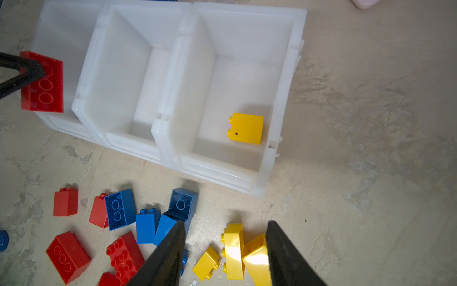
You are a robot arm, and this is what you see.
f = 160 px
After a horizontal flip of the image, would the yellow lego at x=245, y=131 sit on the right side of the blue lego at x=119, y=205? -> no
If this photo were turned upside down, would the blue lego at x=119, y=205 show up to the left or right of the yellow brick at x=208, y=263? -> right
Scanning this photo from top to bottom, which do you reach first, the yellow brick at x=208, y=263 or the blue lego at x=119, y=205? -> the blue lego
